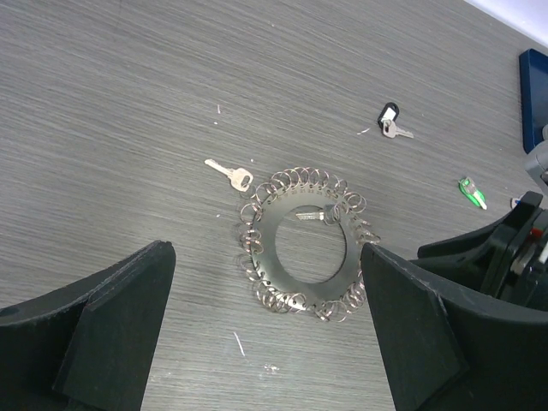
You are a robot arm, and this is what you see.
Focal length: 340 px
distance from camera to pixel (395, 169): 17 inches
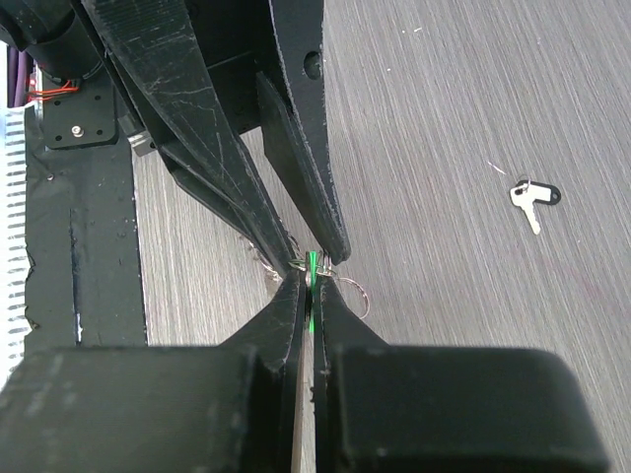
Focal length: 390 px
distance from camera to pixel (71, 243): 14 inches
